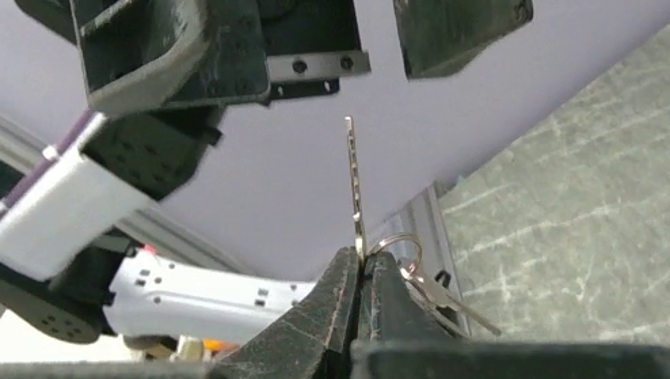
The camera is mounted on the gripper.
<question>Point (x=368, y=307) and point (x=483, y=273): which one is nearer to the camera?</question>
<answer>point (x=368, y=307)</answer>
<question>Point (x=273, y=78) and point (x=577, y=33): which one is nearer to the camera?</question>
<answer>point (x=273, y=78)</answer>
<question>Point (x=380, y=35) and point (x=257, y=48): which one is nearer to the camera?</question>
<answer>point (x=257, y=48)</answer>
